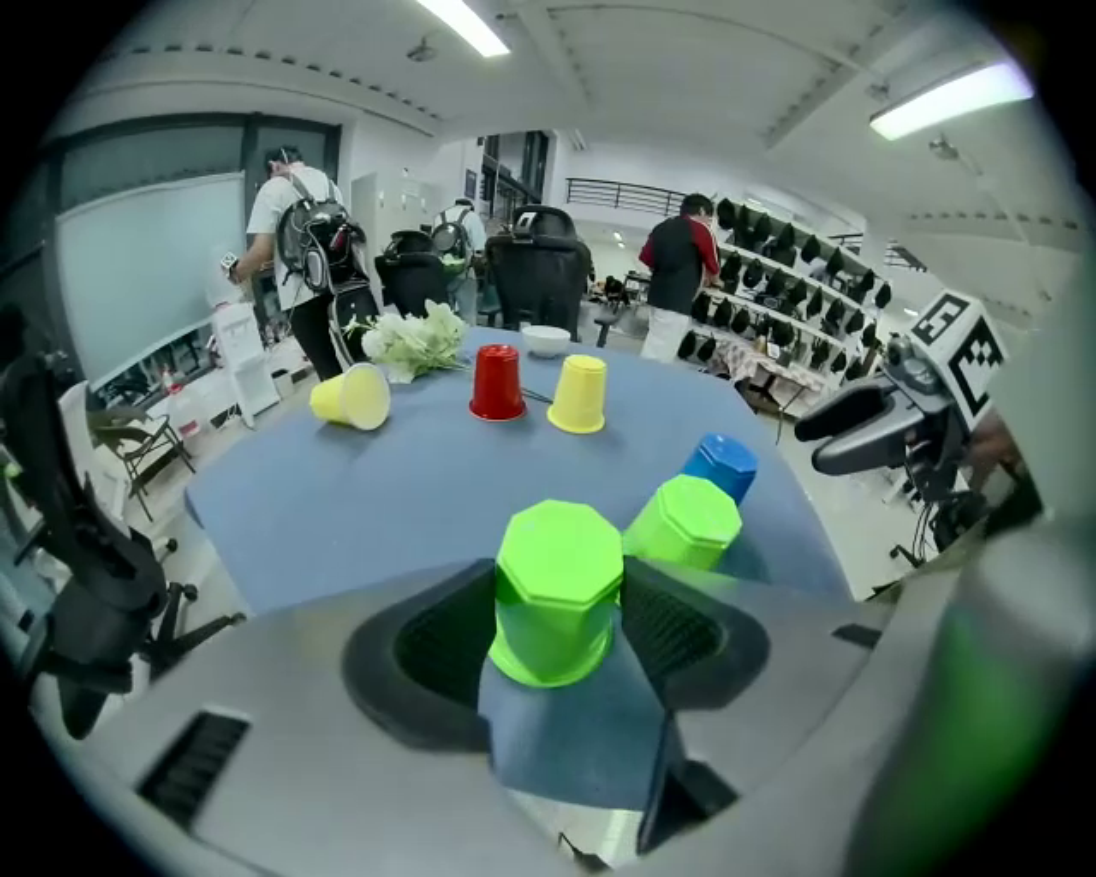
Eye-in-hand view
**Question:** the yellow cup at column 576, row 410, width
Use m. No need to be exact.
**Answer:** 0.06 metres

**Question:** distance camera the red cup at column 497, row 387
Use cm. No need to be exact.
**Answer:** 30 centimetres

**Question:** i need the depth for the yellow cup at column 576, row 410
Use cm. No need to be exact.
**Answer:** 30 centimetres

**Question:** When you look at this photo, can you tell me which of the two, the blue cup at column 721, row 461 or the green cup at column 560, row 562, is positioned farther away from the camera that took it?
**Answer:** The blue cup

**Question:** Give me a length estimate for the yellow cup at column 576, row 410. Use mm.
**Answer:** 90 millimetres

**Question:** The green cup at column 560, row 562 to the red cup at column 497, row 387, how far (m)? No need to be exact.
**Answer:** 0.24 metres

